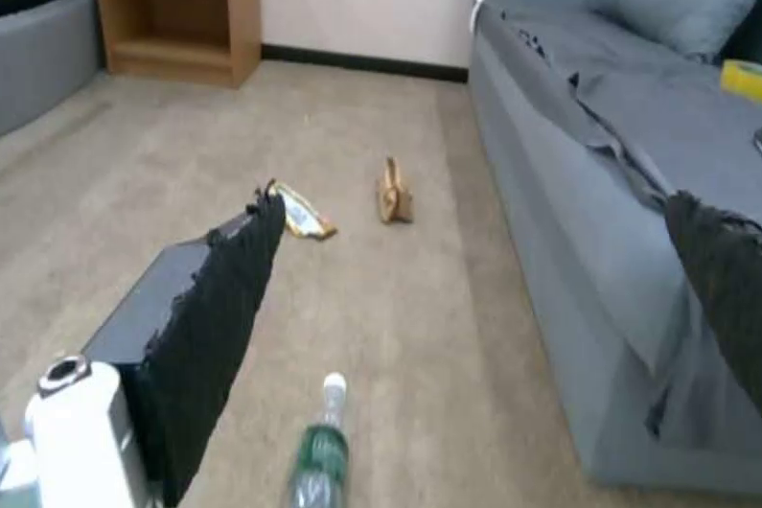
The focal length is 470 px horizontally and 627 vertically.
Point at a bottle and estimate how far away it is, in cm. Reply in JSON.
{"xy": [318, 459], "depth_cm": 52.0}
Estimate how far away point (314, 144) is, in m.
1.30
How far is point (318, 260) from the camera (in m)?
0.91
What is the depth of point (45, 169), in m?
1.02
